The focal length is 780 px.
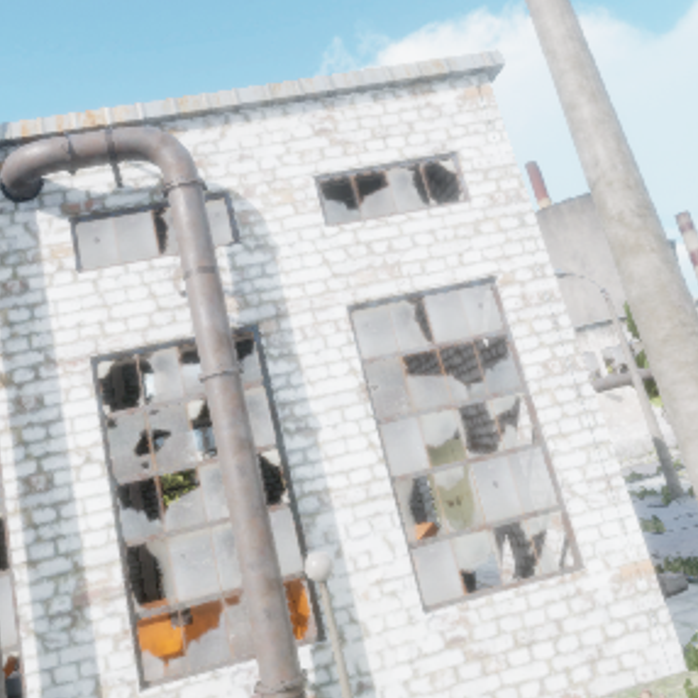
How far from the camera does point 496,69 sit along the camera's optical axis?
50.2 feet

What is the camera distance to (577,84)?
5491 mm

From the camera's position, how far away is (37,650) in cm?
1216

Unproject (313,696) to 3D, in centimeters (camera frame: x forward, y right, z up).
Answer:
(1281, -61, -517)

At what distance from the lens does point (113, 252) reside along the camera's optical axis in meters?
21.1

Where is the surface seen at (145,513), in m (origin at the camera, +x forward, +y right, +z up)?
(30.03, -7.76, -5.98)

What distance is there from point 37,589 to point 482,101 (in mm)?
11722

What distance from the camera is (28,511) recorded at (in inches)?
489

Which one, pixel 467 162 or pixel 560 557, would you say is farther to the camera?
pixel 560 557

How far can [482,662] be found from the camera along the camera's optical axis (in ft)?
43.9

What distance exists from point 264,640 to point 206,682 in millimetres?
1635

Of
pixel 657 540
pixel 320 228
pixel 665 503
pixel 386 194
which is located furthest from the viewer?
pixel 665 503

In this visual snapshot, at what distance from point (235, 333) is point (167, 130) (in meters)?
4.02

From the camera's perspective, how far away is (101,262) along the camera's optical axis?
73.5ft

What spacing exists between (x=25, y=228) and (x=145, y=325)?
109 inches

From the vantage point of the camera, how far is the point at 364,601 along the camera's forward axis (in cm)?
1319

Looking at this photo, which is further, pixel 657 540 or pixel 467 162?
pixel 657 540

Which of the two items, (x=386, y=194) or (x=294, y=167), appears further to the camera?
(x=386, y=194)

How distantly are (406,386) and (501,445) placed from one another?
6.66 m

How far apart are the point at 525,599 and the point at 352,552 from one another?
2.92 metres

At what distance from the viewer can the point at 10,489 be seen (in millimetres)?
12436

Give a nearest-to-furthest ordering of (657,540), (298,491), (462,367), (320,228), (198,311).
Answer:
(198,311) < (298,491) < (320,228) < (462,367) < (657,540)

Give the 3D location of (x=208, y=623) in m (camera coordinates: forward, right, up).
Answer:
(15.34, -2.69, -5.00)
